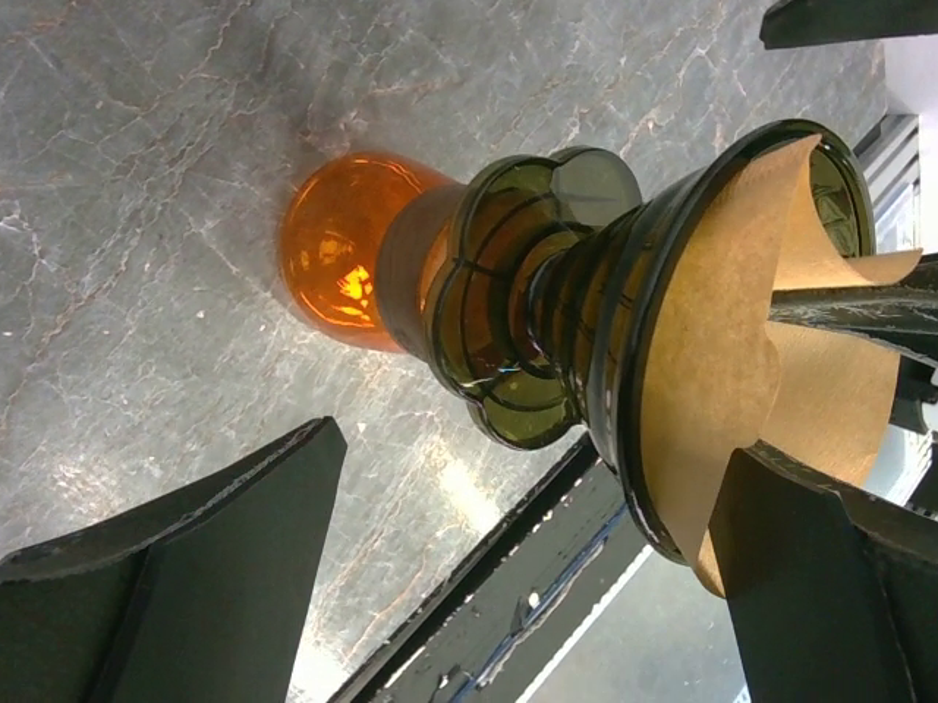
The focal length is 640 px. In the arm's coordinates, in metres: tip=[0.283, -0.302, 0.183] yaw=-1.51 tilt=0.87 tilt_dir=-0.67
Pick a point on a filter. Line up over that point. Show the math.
Filter: at (714, 352)
Spot straight below the gripper: (516, 432)
Gap right in the picture ≈ 0.011 m
Gap up in the picture ≈ 0.027 m
Picture right, in the arm's axes = (cos(yaw), sin(yaw)) = (cos(-1.51), sin(-1.51)) = (0.061, -0.998)
Picture up, in the arm's axes = (-sin(yaw), cos(yaw)) = (0.998, 0.061)
Move = gap right × picture right + gap up × picture up = 0.011 × (0.061, -0.998) + 0.027 × (0.998, 0.061) = (0.028, -0.009) m
Goal = tip + move = (0.283, -0.302) + (0.028, -0.009) = (0.311, -0.311) m
Length of the move = √(0.028² + (-0.009)²) = 0.029 m
Lined up to begin with (within 0.02 m)? 0.029 ≥ 0.02, so no
